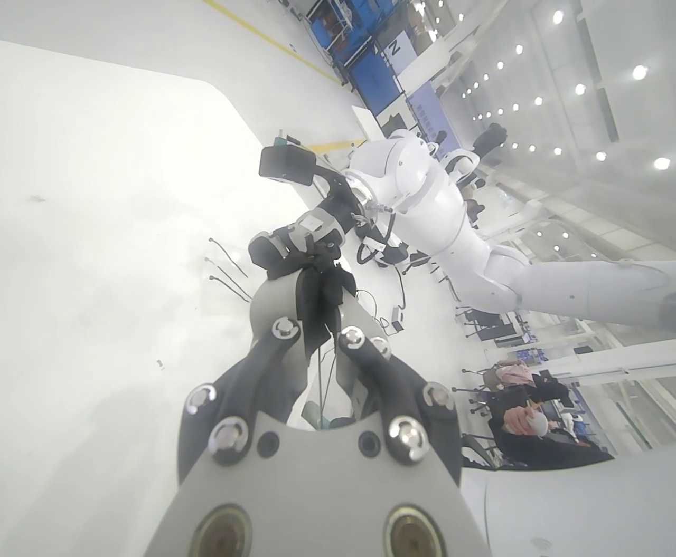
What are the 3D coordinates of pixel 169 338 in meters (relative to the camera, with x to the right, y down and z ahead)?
(-0.185, 0.073, 0.280)

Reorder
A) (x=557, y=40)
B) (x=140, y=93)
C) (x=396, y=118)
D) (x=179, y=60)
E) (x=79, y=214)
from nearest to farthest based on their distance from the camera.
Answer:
(x=79, y=214), (x=140, y=93), (x=179, y=60), (x=396, y=118), (x=557, y=40)

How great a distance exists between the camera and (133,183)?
12.77 inches

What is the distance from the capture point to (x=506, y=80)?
5226 mm

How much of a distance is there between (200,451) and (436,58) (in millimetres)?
7423

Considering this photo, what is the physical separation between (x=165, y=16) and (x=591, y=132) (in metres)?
6.524

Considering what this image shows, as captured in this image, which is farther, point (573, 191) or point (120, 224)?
point (573, 191)

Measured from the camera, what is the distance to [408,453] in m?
0.054

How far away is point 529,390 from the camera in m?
2.918

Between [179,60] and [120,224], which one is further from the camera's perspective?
[179,60]

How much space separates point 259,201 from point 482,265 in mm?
460

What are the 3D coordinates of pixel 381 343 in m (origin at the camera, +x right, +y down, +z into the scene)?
(0.022, 0.026, 0.091)

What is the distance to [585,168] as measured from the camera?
15.010 feet

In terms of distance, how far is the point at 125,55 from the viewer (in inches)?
48.64

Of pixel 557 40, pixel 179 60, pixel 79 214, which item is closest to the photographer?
pixel 79 214

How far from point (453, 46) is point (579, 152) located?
11.024ft

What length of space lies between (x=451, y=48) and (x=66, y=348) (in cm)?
752.6

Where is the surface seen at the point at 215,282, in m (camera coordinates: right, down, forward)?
(-0.165, 0.009, 0.356)

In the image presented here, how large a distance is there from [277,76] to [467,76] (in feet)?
17.843

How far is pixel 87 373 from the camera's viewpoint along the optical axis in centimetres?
21.9

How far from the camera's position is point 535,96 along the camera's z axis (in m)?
4.854

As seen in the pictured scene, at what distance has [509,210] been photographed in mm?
5177

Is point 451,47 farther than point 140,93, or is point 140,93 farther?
point 451,47
